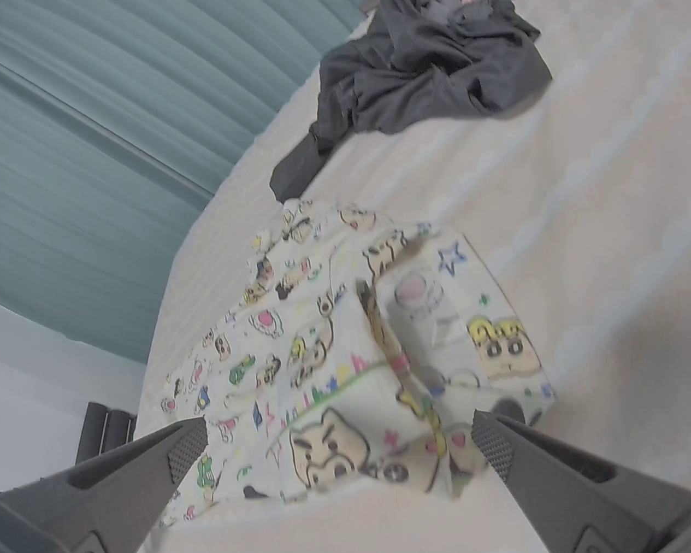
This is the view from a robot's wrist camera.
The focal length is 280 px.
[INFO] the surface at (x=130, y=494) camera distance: 45 millimeters
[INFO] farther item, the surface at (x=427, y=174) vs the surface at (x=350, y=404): the surface at (x=427, y=174)
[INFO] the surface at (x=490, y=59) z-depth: 221 millimeters
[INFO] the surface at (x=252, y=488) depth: 210 millimeters
